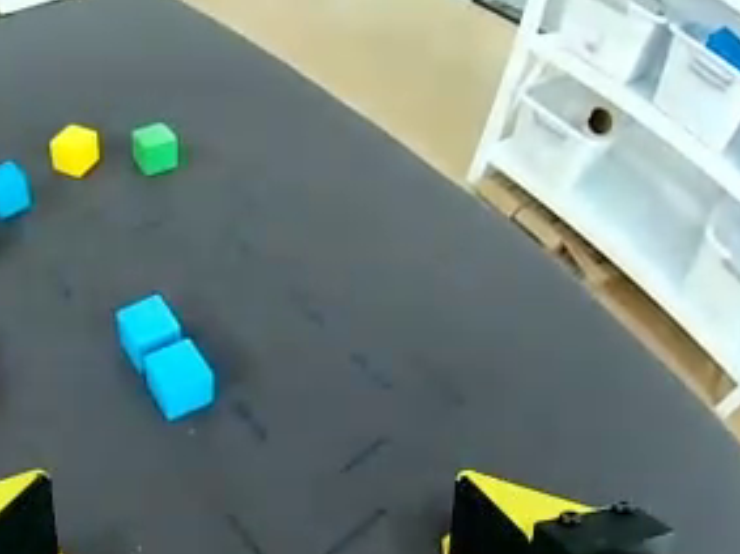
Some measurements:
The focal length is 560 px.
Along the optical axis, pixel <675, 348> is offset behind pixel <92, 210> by 1.1m.
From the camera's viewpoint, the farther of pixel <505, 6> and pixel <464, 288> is pixel <505, 6>.
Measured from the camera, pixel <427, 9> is 2.9m away.
